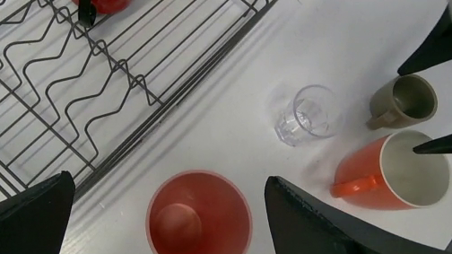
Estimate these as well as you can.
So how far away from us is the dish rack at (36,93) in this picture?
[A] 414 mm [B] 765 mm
[A]
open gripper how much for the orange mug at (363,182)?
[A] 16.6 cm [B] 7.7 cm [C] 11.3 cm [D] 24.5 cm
[B]
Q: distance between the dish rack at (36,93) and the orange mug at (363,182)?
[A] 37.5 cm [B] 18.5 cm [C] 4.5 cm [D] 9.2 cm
[A]
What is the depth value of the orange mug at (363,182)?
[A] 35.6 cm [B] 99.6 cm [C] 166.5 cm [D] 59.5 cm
[A]
